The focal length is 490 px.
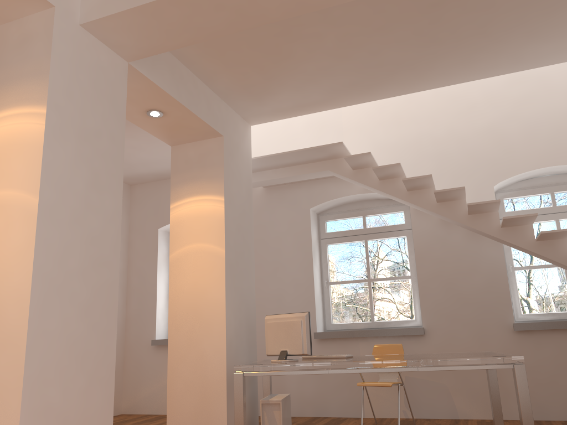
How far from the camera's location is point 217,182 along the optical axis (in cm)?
496

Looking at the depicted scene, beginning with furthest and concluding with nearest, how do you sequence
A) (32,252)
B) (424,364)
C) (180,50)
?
(180,50)
(424,364)
(32,252)

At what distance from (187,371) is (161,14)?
314cm

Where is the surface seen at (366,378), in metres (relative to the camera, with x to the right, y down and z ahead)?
(0.99, 1.99, 5.88)

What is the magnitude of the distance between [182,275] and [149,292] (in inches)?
103

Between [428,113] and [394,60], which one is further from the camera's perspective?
[428,113]

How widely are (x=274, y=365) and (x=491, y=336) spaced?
2.85m

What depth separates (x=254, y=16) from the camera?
3.20 meters

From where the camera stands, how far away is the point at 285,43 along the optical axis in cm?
420

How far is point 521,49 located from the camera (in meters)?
4.44

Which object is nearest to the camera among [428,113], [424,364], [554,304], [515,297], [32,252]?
[32,252]

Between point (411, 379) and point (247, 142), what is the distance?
334cm

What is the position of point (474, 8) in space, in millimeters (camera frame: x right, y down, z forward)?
(1498, -1602, 3844)

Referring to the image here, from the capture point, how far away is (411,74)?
4.79 metres

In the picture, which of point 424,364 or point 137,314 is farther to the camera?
point 137,314

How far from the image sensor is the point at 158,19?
126 inches

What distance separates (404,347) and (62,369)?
13.5ft

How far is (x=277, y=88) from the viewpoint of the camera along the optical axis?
496cm

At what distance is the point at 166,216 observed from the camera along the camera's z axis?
7.42m

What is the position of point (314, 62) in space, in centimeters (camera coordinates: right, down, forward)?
(29, -138, 452)

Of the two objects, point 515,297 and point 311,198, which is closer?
point 515,297

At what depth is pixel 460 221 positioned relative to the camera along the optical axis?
524cm

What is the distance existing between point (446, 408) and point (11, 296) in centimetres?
470
